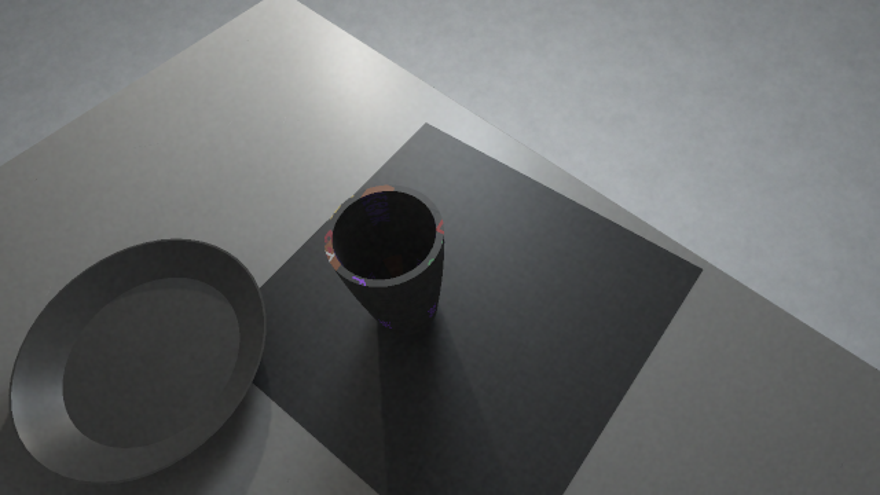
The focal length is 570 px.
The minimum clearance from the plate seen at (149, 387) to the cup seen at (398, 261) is 2.8 inches.
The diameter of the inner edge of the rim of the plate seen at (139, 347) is 6.9 inches.
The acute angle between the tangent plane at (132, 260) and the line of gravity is 54 deg.
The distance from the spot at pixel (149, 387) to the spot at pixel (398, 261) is 7.7 inches.
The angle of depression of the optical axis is 58 deg.
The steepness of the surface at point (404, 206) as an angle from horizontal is 86 deg.
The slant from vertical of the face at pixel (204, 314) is 90 deg.
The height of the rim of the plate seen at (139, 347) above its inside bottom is 0.7 inches.
